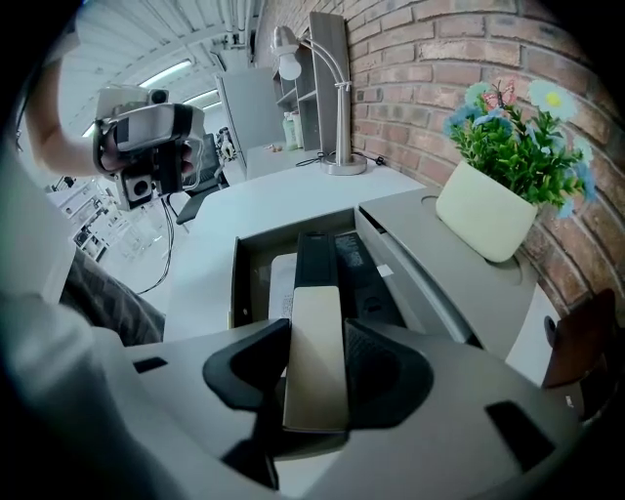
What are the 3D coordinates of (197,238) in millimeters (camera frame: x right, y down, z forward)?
(-254, -23, 266)

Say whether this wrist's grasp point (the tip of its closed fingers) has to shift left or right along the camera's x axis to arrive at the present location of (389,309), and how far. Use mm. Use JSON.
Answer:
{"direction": "right", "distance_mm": 74}

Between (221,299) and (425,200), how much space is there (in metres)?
0.333

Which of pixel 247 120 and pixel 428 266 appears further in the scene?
pixel 247 120

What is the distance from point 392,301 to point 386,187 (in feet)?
0.999

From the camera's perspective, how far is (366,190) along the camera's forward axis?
32.0 cm

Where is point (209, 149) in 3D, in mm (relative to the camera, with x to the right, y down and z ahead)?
(-1009, -943, 1058)

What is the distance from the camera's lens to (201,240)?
0.260 m

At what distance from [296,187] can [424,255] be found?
0.324 m

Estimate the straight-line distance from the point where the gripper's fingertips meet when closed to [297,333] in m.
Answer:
0.015

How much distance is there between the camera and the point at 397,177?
0.369 meters

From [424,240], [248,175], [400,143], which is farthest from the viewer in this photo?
[248,175]

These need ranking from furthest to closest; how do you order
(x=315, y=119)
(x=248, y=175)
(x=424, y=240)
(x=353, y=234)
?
(x=315, y=119) > (x=248, y=175) > (x=353, y=234) > (x=424, y=240)

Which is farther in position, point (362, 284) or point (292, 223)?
point (292, 223)

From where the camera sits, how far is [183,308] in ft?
0.536

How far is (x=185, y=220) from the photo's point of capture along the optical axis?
3.272 ft

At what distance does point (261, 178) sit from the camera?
1.467ft

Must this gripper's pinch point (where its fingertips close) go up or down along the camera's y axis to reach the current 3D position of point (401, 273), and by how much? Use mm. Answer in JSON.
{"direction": "up", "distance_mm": 27}

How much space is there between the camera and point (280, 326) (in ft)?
0.277

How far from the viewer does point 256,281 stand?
0.601 feet

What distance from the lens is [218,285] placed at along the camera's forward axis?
0.612 feet

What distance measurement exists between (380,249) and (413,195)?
0.122m

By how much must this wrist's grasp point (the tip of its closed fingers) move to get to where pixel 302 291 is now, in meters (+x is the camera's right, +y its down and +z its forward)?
(-0.003, -0.021, 0.002)

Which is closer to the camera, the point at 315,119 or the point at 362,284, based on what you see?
the point at 362,284

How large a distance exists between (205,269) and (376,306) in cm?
25.3

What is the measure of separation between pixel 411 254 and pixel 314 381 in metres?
0.139

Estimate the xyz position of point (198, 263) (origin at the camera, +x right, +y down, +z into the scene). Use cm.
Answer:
(-20.6, 2.4, 21.9)
